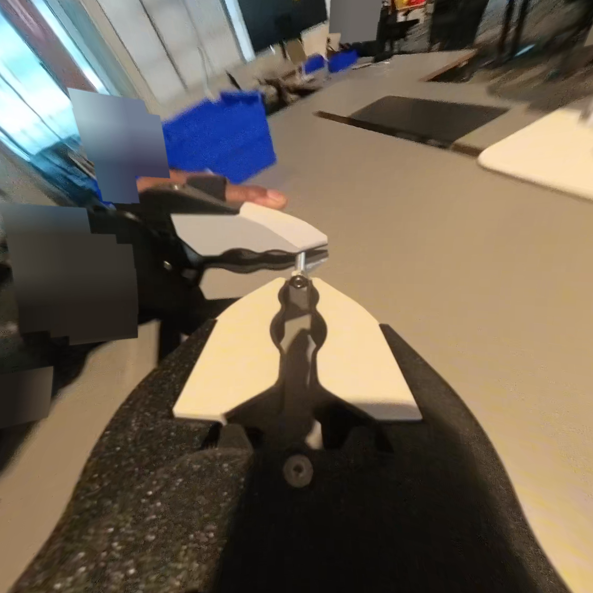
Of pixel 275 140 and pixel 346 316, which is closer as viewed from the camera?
pixel 346 316

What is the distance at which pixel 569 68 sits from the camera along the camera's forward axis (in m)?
2.652

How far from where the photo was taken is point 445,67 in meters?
1.863

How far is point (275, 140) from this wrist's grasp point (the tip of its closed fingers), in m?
0.514

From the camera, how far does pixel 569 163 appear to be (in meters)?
0.227

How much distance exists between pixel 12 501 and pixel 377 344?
0.309 metres

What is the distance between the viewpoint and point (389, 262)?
0.224 m

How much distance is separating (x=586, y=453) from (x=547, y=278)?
0.357 ft

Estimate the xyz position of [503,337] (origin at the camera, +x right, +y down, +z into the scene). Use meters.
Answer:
(0.130, 0.026, 0.157)

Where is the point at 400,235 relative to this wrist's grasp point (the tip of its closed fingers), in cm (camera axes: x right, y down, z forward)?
(10.1, -4.9, 9.9)

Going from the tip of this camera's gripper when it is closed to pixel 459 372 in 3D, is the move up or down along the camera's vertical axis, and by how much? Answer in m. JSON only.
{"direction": "down", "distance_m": 0.057}

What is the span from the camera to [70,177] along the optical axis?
3.707m

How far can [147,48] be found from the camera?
4842mm

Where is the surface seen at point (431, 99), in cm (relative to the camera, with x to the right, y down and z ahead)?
(22.6, -33.0, 41.7)

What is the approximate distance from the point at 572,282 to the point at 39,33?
3206 millimetres

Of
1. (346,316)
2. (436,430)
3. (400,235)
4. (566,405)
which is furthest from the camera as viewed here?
(400,235)

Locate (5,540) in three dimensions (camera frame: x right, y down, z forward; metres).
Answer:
(-0.207, 0.173, 0.177)

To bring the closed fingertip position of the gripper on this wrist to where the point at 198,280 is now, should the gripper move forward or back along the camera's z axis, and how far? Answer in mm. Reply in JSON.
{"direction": "forward", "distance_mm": 34}

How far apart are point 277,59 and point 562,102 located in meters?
5.855

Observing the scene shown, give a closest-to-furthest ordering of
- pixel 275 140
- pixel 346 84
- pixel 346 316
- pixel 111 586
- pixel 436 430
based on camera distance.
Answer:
pixel 111 586, pixel 436 430, pixel 346 316, pixel 275 140, pixel 346 84

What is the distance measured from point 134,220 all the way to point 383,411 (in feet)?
0.517

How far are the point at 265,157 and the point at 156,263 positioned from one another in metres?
0.356

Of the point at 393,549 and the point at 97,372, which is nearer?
the point at 393,549

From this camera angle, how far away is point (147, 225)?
0.482ft

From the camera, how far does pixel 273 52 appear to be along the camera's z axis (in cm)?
457.7

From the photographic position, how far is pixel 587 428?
4.71 inches

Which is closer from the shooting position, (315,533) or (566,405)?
(315,533)
